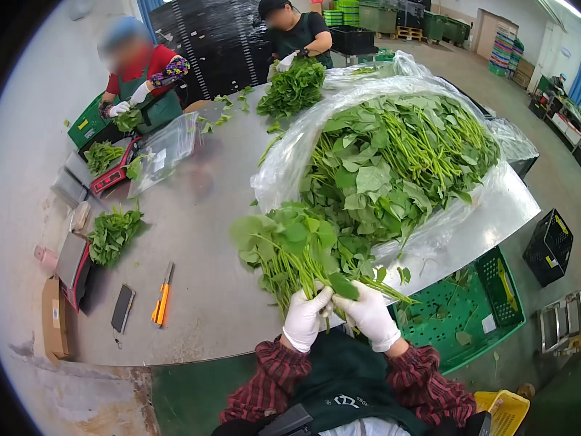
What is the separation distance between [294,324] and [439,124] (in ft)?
1.84

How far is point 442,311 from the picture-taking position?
2.493ft

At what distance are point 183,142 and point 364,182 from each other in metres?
0.93

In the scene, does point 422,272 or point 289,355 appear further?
point 422,272

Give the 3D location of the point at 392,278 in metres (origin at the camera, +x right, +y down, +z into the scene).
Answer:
(0.248, 0.148, 0.495)

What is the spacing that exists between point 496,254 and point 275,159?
3.374ft

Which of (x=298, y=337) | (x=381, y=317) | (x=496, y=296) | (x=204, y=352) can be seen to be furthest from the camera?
(x=496, y=296)

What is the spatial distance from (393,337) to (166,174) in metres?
1.02

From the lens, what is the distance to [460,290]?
79.0 centimetres

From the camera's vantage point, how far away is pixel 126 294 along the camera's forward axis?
58.5cm

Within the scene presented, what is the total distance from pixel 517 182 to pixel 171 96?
188.7cm

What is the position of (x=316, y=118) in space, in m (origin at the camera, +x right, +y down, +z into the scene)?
(0.060, -0.253, 0.528)

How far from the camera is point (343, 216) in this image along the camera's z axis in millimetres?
577

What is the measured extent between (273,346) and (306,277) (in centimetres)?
13.2

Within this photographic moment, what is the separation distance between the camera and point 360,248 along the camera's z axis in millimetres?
512

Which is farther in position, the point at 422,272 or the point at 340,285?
the point at 422,272

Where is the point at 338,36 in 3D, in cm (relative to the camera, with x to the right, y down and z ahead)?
(47.9, -214.7, 193.4)

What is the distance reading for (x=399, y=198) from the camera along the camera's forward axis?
425mm

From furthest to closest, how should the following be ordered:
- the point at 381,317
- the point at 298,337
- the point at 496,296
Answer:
1. the point at 496,296
2. the point at 298,337
3. the point at 381,317

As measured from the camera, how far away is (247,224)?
343 millimetres

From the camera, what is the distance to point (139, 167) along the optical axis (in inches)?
40.18

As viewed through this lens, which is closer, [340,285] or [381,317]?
[381,317]

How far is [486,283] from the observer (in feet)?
2.45
